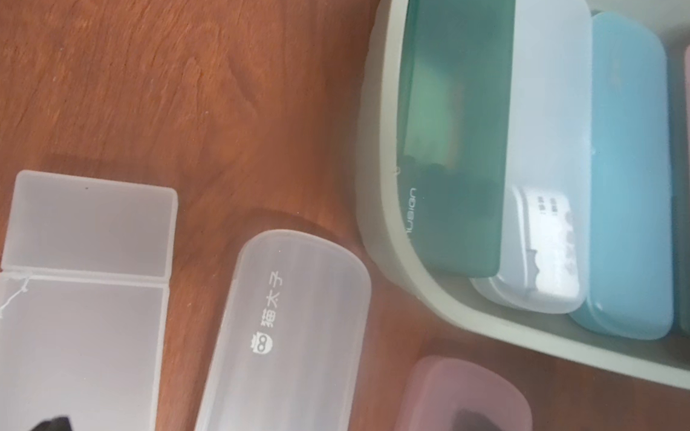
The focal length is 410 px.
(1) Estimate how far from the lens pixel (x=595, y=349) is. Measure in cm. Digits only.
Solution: 22.3
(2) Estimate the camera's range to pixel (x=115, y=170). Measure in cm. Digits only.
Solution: 19.4
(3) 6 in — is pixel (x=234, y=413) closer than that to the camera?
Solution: no
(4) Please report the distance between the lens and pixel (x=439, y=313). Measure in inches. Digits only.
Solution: 7.6
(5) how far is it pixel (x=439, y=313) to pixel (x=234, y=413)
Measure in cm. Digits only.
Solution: 10.6
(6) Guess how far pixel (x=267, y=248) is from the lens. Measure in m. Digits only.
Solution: 0.209
